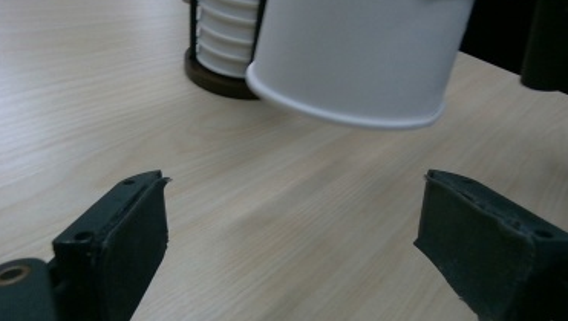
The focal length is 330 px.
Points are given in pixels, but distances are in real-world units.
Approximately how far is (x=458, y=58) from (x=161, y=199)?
1.655 feet

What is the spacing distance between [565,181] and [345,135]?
0.616 ft

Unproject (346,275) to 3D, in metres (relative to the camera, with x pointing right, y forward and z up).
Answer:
(0.033, 0.174, -0.060)

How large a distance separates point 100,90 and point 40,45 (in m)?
0.103

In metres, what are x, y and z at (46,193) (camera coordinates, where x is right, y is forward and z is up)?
(-0.131, 0.176, -0.018)

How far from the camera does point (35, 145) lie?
0.201 m

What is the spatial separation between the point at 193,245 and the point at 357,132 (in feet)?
0.561

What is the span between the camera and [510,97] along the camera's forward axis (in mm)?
406

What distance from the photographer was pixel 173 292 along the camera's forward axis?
0.488 ft

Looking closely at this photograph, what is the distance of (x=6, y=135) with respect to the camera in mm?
203

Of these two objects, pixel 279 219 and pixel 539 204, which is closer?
pixel 279 219

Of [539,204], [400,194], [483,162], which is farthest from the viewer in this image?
[483,162]

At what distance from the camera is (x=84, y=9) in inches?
14.87

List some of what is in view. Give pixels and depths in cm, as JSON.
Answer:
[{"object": "stacked cups", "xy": [222, 32], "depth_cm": 26.4}]

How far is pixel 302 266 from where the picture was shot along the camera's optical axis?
0.568 ft

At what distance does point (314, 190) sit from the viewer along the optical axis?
219 mm

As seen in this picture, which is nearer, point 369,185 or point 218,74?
point 369,185

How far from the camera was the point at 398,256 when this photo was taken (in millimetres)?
191
